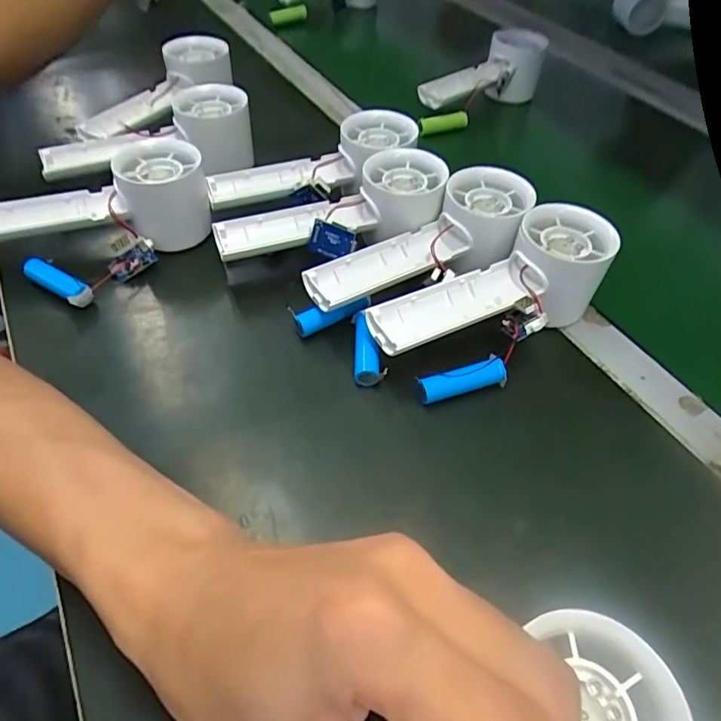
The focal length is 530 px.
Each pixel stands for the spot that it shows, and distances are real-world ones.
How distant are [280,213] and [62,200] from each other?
0.490 ft

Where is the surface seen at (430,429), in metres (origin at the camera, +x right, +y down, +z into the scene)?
(0.038, 0.038, 0.293)

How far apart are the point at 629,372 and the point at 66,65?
25.78 inches

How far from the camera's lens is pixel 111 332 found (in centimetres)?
32.5

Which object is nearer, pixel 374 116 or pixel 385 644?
pixel 385 644

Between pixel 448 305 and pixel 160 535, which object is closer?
pixel 160 535

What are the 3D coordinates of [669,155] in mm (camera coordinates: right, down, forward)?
(831, -551, 1435)

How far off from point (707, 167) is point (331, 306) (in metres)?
1.577

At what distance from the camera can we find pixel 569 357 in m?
0.330

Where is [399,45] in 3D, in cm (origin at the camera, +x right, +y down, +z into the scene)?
(6.9, -56.0, 94.9)

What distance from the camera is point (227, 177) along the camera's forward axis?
39.3 centimetres

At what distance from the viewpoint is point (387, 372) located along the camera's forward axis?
0.987ft

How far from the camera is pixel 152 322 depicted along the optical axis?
333 millimetres

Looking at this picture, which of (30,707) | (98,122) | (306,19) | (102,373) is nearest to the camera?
(102,373)

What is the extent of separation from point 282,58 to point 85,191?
0.328 meters

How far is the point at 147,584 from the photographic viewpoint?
16.5 cm

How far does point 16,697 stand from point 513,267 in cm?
42.7

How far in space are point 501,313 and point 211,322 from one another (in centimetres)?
18.1

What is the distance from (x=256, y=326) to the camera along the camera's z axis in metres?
0.338

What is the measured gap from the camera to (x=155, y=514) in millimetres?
184

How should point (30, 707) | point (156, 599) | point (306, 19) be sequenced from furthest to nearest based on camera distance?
point (306, 19) → point (30, 707) → point (156, 599)

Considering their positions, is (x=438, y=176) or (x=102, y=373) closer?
(x=102, y=373)

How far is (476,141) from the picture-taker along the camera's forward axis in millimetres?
612
